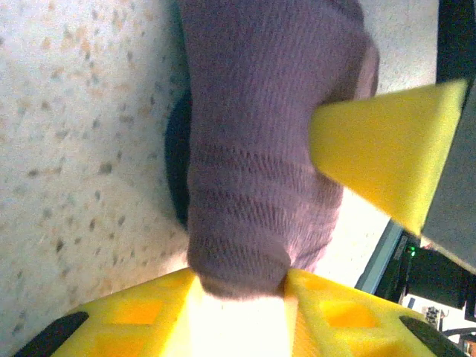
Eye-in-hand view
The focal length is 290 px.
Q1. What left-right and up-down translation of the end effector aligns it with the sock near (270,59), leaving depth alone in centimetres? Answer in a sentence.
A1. Slide 0.7 centimeters right and 6.6 centimeters up.

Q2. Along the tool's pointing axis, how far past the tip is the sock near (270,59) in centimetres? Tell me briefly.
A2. 1.4 centimeters forward.

